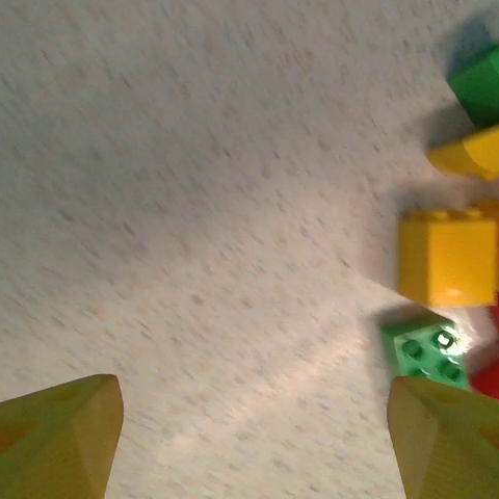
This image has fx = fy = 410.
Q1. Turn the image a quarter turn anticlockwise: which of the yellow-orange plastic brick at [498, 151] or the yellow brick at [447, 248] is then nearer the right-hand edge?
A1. The yellow brick.

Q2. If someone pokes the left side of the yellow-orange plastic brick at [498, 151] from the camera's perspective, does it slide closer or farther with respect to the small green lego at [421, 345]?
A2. Farther.

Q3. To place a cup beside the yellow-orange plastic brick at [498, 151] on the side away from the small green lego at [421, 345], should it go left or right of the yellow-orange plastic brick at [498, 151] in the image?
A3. Right.

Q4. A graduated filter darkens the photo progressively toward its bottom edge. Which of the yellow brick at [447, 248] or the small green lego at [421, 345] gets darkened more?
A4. The small green lego.

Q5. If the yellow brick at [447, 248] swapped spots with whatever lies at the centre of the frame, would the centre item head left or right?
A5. Right.

